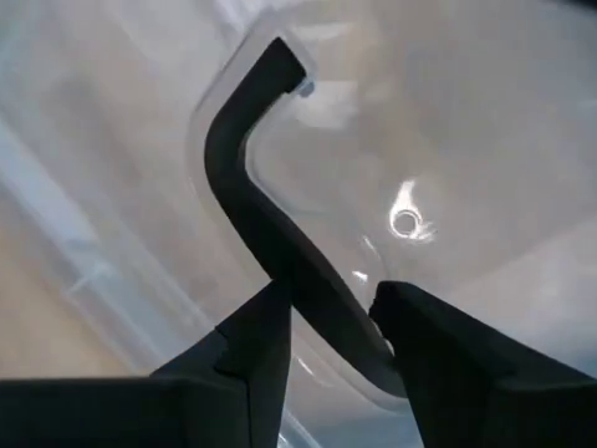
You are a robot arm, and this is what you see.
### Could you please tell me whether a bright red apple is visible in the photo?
No, there isn't one.

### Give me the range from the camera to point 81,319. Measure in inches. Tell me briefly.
About 13.9 in.

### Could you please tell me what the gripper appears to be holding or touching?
A black, curved, bar-like object

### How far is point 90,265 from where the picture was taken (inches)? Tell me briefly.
Point 90,265 sits about 13.0 in away.

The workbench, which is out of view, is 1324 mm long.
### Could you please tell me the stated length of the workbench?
1324 mm

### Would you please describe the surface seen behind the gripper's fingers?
It is a clear, shiny surface that looks like plastic.

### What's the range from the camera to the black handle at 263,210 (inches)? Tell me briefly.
It's about 4.3 in away.

